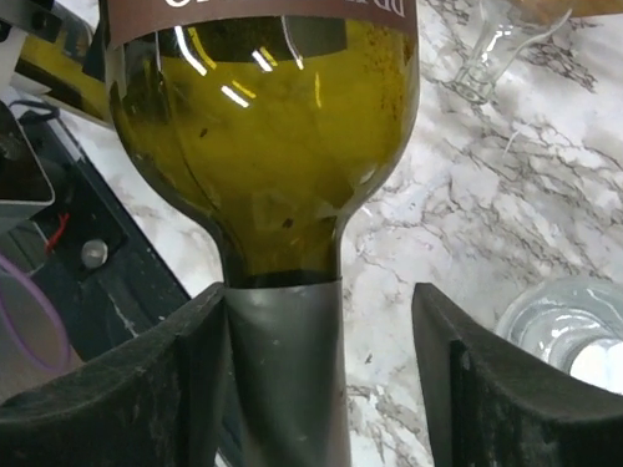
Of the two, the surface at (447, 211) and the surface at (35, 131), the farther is the surface at (35, 131).
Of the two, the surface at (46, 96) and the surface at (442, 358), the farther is the surface at (46, 96).
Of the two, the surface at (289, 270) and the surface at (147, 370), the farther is the surface at (289, 270).
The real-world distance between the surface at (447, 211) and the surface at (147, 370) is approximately 38.6 centimetres.
